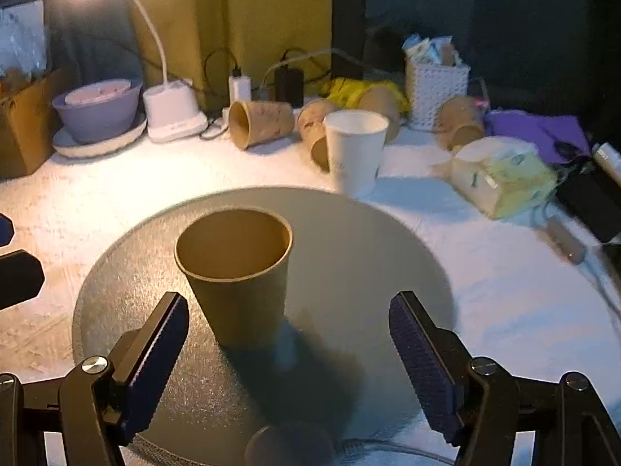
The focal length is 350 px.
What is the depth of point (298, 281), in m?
0.276
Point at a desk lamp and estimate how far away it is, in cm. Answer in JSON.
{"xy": [172, 110], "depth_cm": 55.1}
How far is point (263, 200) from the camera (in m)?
0.383
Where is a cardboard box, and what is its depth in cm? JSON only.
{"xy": [3, 138], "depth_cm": 39.1}
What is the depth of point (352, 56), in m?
0.612
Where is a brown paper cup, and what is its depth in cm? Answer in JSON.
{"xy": [232, 255], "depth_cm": 23.2}
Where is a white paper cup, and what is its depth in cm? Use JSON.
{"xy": [364, 148], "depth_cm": 35.0}
